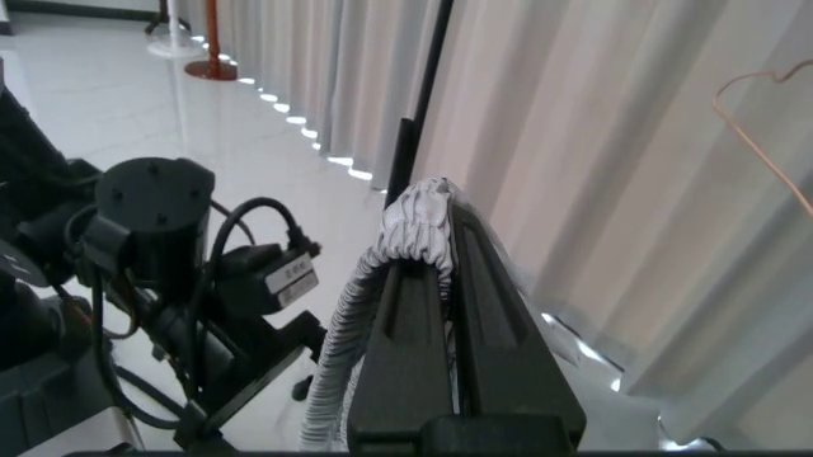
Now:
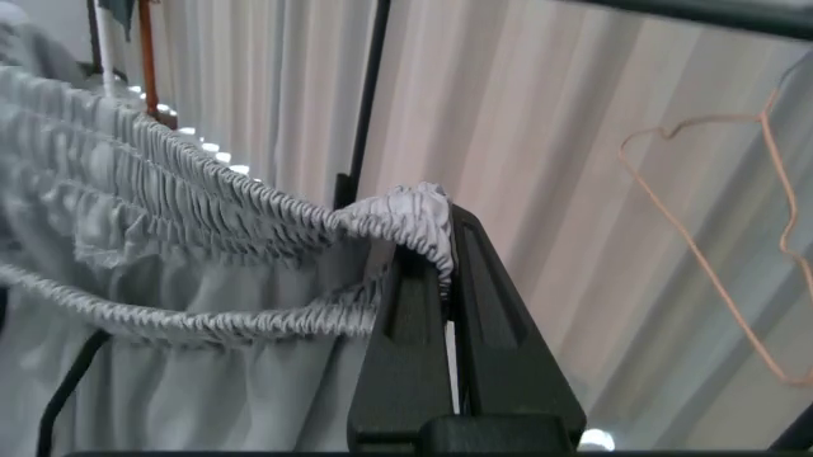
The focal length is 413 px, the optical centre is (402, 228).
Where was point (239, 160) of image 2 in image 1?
[297, 111]
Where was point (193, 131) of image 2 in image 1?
[252, 81]
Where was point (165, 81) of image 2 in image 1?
[227, 30]
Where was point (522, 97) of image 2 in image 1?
[598, 42]
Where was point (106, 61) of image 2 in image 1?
[172, 10]
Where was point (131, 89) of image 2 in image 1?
[194, 39]
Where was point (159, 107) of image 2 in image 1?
[220, 57]
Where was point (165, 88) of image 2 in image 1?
[227, 37]
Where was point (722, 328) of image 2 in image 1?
[805, 299]
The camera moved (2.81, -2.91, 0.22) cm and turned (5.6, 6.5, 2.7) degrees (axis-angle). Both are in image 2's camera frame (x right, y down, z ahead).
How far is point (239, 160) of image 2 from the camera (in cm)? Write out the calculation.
Match in image 1: (297, 111)
Lens distortion: small
Without the rotation = (297, 111) rotated by (-5.6, -6.5, -2.7) degrees = (244, 156)
Disparity in x = 244 − 239 = 5 px, too small to triangulate
Depth ≈ 243.9 cm
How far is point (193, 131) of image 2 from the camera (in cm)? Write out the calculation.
Match in image 1: (252, 81)
Lens distortion: small
Without the rotation = (252, 81) rotated by (-5.6, -6.5, -2.7) degrees = (196, 127)
Disparity in y = 127 − 131 = -4 px, too small to triangulate
Depth ≈ 279.7 cm
